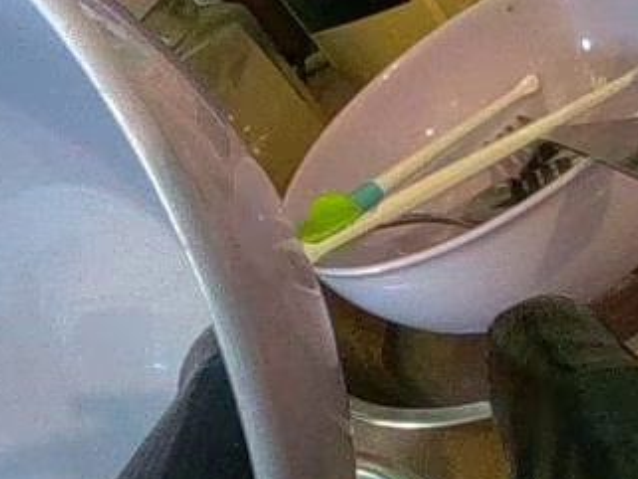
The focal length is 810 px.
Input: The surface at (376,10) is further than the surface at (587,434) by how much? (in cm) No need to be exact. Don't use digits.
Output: Thirty-one centimetres.
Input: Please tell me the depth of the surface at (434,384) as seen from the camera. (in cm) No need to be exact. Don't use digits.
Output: Twenty-five centimetres.
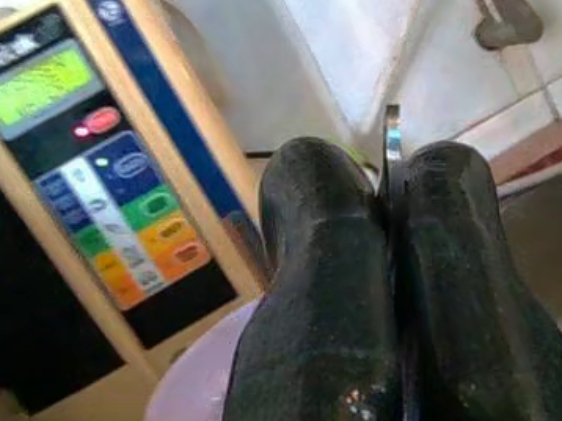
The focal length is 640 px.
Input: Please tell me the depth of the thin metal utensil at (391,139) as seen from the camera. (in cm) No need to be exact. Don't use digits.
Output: Eleven centimetres.
